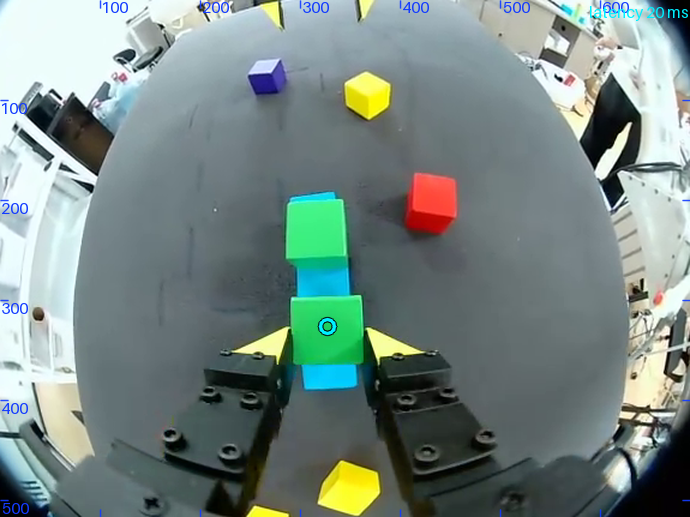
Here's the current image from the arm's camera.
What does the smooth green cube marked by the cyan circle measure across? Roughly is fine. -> Roughly 3 cm.
